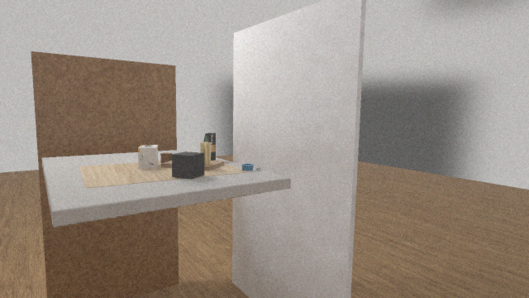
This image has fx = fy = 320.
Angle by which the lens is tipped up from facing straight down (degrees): 83
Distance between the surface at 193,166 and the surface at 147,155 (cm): 20.7
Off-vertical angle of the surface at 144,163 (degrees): 0
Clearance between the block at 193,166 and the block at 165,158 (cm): 18.1
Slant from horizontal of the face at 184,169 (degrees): 90
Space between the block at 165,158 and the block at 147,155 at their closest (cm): 2.4
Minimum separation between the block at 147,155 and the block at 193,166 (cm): 12.1
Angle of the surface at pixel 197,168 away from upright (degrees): 0
